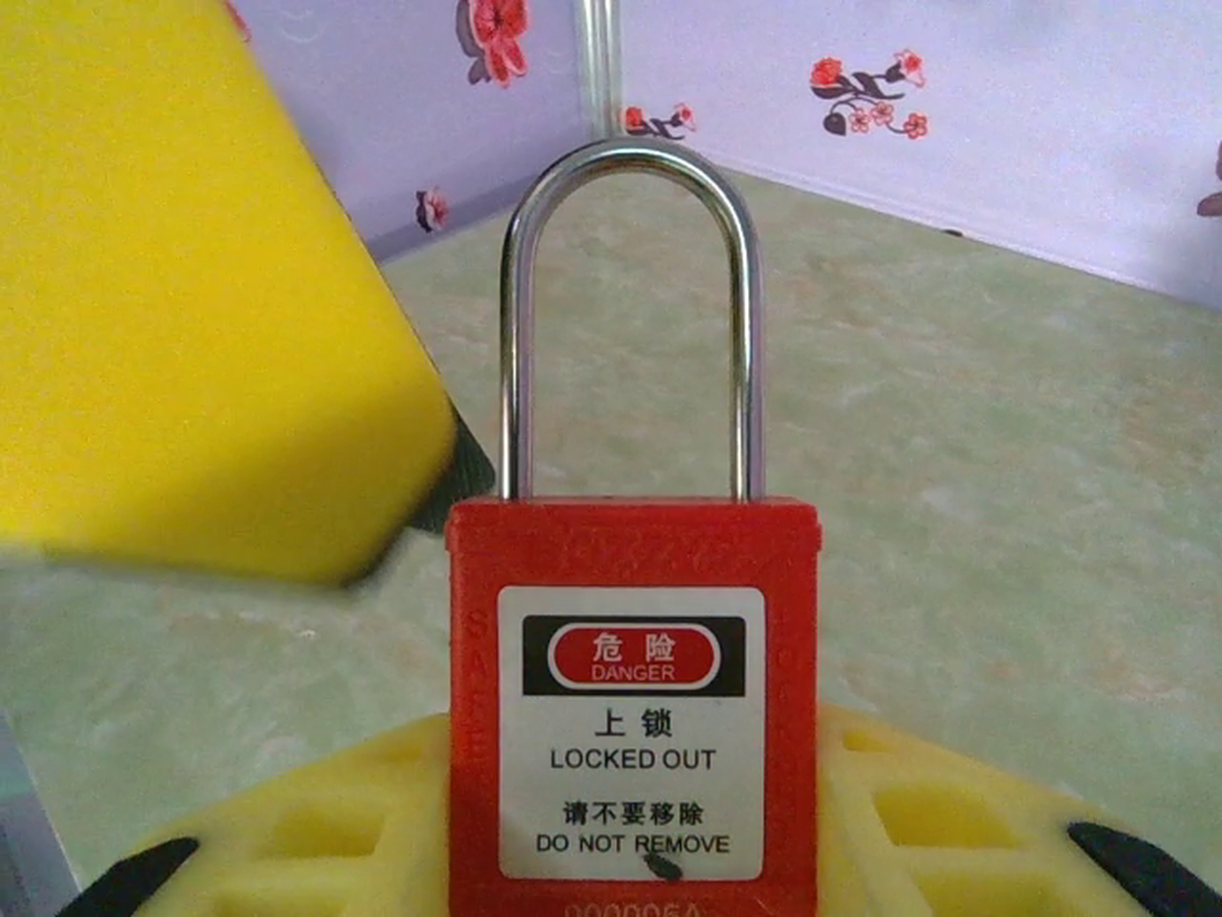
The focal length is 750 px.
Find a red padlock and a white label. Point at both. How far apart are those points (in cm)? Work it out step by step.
Red padlock: pixel (634, 635), depth ≈ 7.4 cm
White label: pixel (631, 686), depth ≈ 7.3 cm
Offset in the image plane ≈ 0.5 cm
Depth offset = 7.4 − 7.3 = 0.1 cm
Total distance = √(offset in the image plane² + depth offset²) = √(0.5² + 0.1²) = 0.5 cm
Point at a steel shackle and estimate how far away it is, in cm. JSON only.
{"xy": [631, 153], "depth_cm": 8.6}
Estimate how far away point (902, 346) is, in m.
0.511
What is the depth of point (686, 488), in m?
0.416
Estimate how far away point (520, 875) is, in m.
0.073
